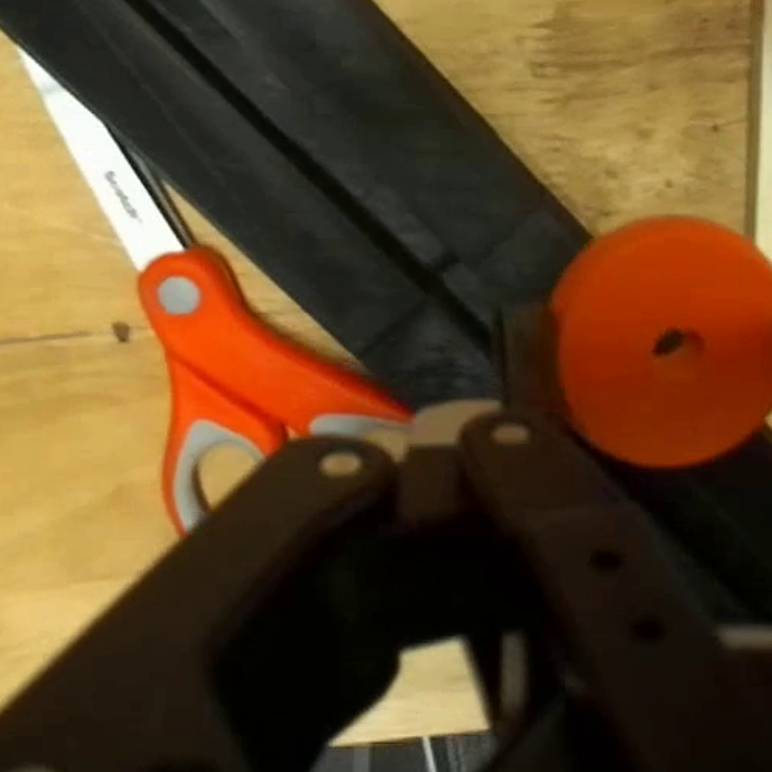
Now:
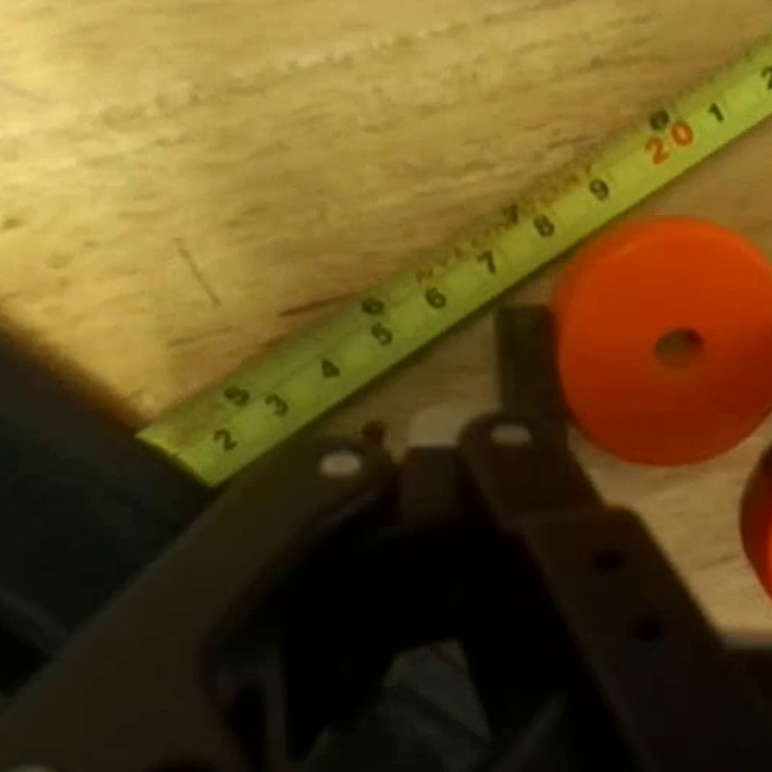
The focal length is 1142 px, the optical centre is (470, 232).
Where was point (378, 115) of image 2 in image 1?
out of view
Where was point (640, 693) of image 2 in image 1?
on the gripper
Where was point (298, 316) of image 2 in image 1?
out of view
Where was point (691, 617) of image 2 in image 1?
on the gripper
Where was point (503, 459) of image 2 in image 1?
on the gripper
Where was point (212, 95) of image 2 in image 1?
out of view
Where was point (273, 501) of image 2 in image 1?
on the gripper
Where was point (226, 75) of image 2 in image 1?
out of view
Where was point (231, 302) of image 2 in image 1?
out of view
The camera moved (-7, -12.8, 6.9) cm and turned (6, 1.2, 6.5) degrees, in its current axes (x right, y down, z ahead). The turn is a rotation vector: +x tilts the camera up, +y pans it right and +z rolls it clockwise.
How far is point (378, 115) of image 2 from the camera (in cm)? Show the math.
In image 1: out of view, so can't triangulate
Depth by eye: about 17.3 cm
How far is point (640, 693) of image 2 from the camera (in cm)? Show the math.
In image 1: it moves with the camera, so can't triangulate
Depth by eye: about 7.9 cm
